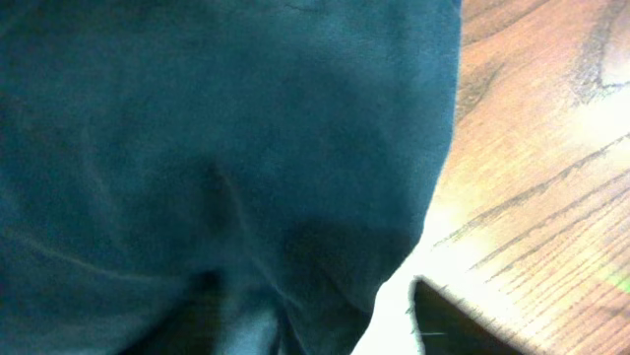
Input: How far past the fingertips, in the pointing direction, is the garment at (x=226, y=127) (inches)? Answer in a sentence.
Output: The forward offset of the garment at (x=226, y=127) from the gripper's fingertips along the gripper's axis is 1.8 inches.
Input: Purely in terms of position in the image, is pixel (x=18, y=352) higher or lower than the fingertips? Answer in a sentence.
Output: In the image, pixel (x=18, y=352) appears lower than the fingertips.
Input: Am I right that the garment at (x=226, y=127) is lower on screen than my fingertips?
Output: No.
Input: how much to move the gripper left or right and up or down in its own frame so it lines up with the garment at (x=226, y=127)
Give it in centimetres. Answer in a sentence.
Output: To line the gripper up with the garment at (x=226, y=127) in its own frame, it should move 3.3 centimetres to the left and 3.6 centimetres up.
